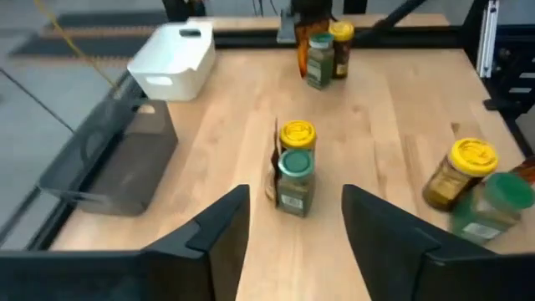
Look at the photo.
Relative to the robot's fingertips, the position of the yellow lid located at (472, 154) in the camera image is higher.
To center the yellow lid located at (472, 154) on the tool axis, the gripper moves 9.0 inches to the right and 2.1 inches down.
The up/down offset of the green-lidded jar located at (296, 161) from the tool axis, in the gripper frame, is 2.7 inches down.
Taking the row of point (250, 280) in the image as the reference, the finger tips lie above it.
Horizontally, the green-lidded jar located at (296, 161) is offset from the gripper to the right.
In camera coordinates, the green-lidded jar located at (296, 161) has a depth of 13.1 inches.
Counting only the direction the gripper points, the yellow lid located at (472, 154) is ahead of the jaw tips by 7.9 inches.
